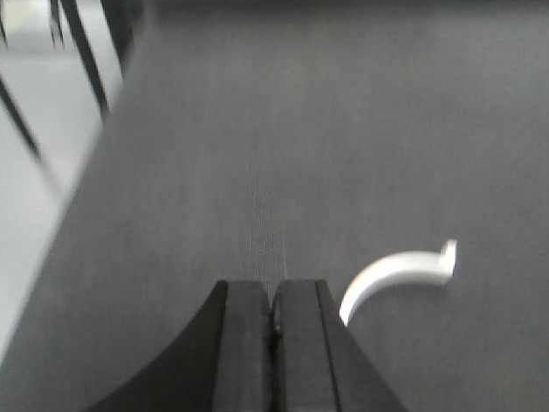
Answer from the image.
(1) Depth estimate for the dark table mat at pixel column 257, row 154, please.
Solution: Looks like 20.7 inches.
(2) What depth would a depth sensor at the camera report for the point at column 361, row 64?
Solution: Looks like 26.3 inches.
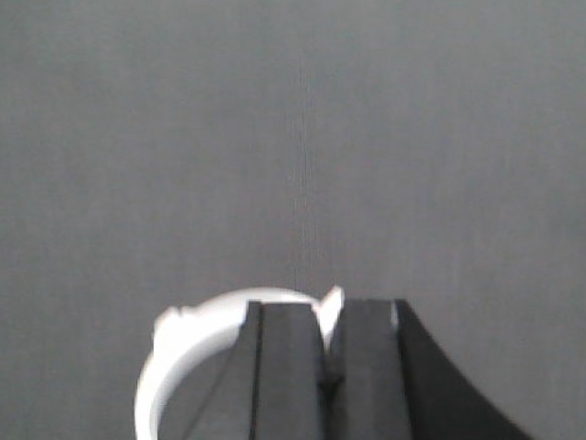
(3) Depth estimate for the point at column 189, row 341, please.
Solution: Looks like 14.8 inches.
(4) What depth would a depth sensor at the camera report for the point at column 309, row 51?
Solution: Looks like 22.8 inches.
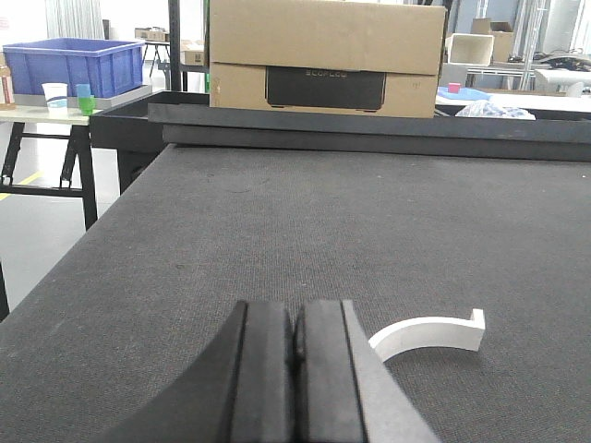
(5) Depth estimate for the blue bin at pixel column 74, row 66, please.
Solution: Looks like 52.7 inches.
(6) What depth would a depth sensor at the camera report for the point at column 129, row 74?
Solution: Looks like 61.0 inches.
